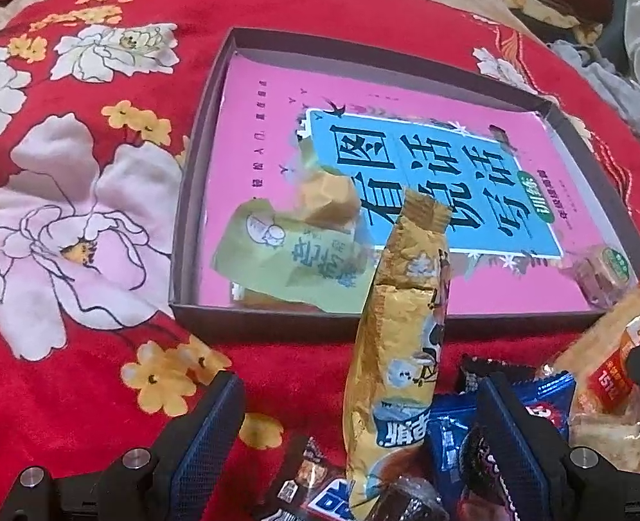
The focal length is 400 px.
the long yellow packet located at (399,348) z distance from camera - 118 mm
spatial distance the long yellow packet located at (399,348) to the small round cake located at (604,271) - 173 mm
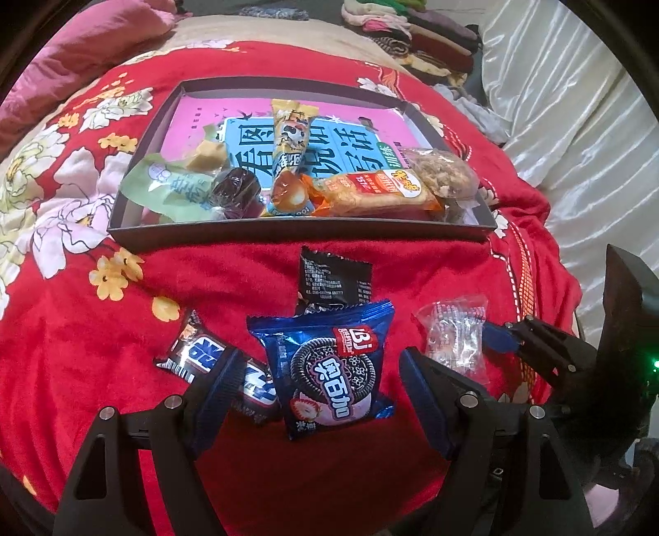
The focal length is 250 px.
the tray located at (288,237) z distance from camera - 147 mm
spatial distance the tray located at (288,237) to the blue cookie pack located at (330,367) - 78 mm
